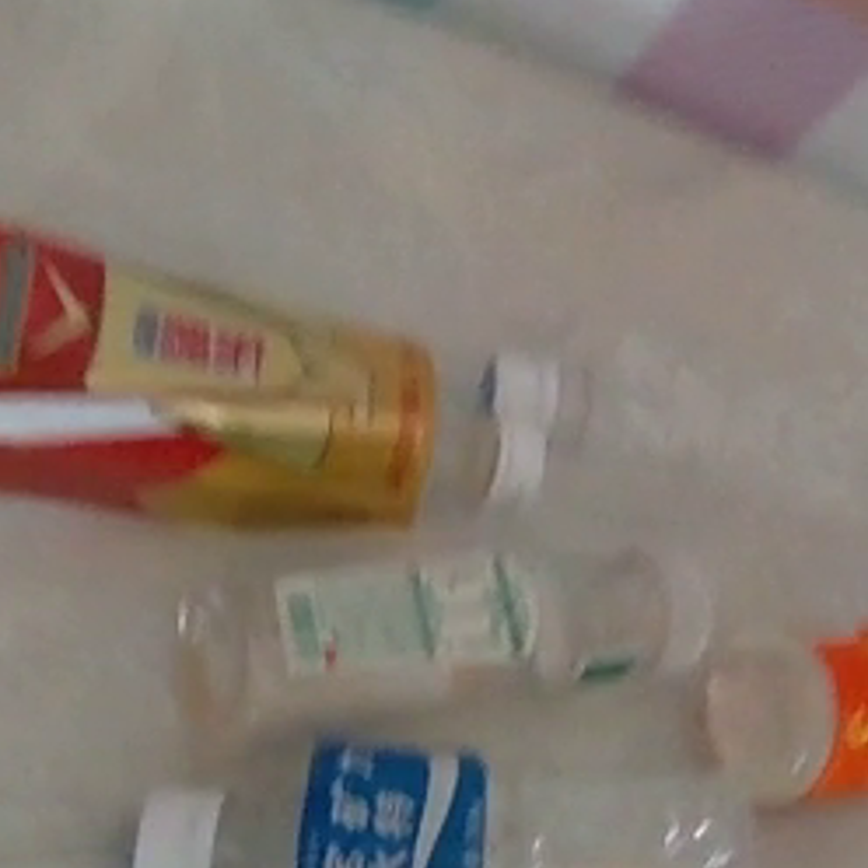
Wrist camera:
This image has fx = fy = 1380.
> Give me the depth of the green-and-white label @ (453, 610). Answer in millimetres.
I'd say 382 millimetres.
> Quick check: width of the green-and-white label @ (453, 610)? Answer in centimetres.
Best guess: 2.8 centimetres.
